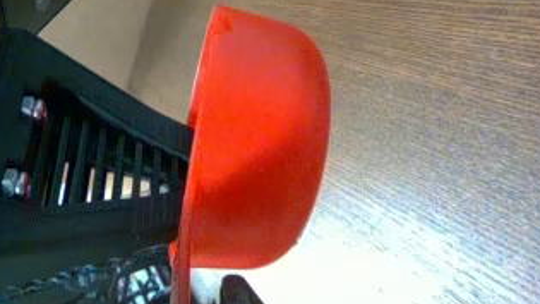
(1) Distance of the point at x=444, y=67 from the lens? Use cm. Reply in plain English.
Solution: I'd say 27.9 cm.
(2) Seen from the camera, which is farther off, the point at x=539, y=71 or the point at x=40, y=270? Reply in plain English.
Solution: The point at x=539, y=71 sits farther back.
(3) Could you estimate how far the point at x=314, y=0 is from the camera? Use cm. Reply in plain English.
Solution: It's 39.6 cm away.
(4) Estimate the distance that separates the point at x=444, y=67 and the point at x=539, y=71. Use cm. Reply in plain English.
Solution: Just about 4.9 cm.
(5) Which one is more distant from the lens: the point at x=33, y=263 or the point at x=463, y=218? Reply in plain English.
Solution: Probably the point at x=463, y=218.
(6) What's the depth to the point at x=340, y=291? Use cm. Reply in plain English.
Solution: It's roughly 31.3 cm from the lens.
